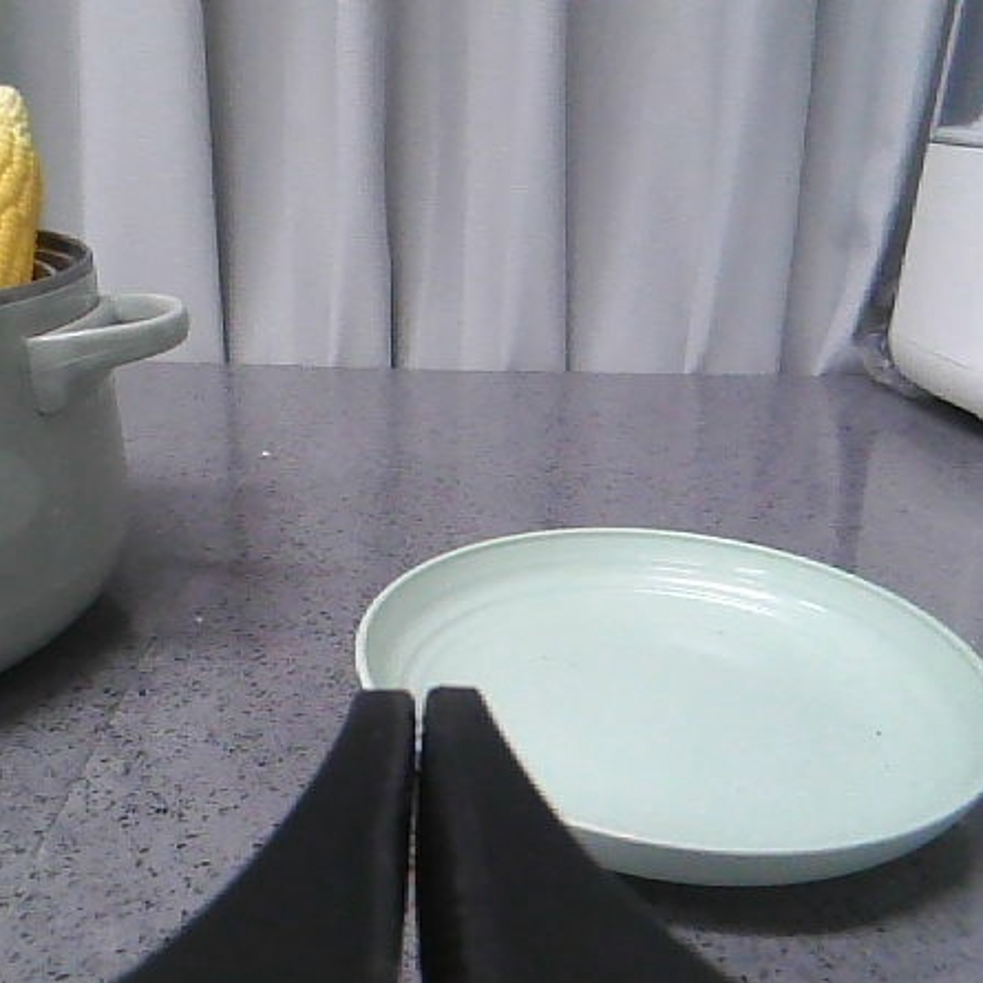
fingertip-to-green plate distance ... 0.27 m
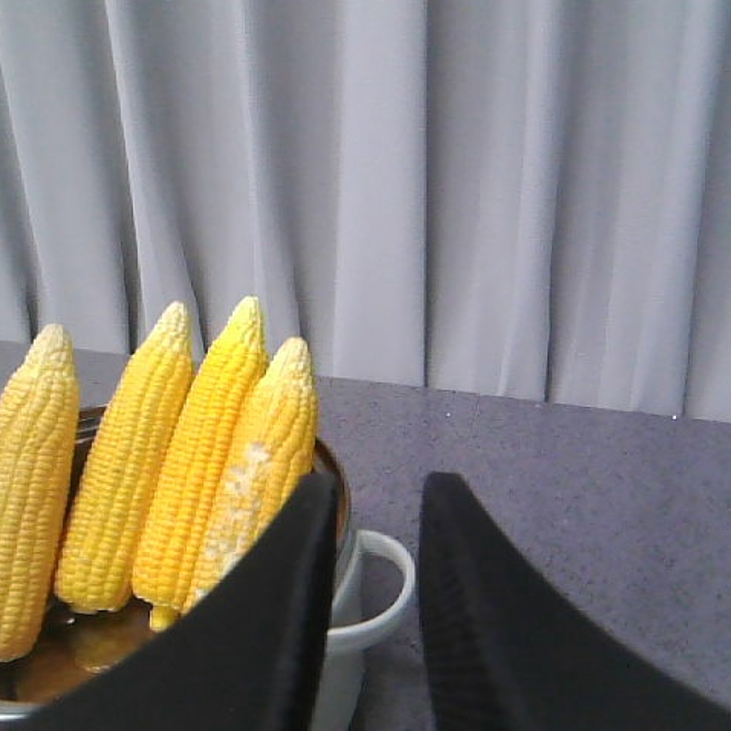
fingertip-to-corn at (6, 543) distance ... 0.34 m
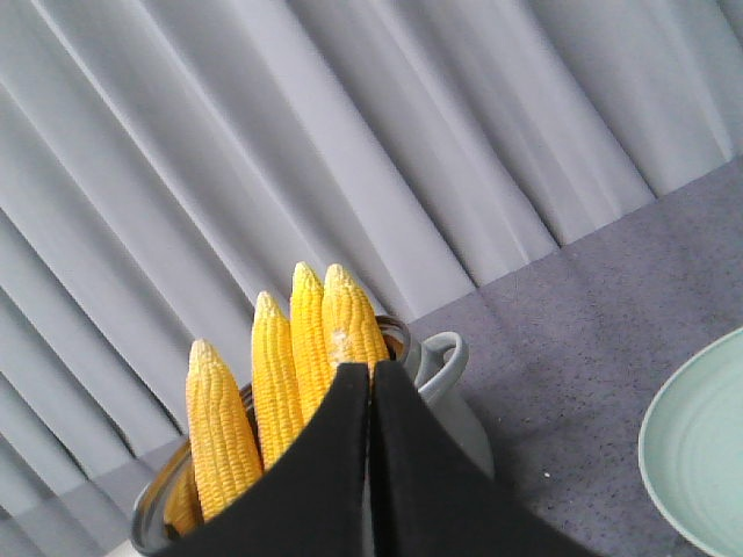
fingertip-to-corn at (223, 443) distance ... 0.37 m
